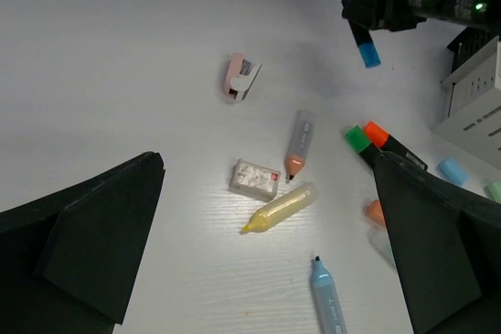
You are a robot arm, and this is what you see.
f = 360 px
How far in the gripper's pointing direction does the blue cap at (368, 54) lie beyond the fingertips? Roughly is fine. Answer: 29 cm.
left or right of the gripper, the orange-capped highlighter at (385, 142)? Answer: Right.
Gripper needs to go left or right to reach the blue cap at (368, 54)? Answer: Right.
Project the fingertip-to-orange-capped highlighter at (385, 142) vector onto the approach axis: how long is it? Roughly is fine. Answer: 21 cm.
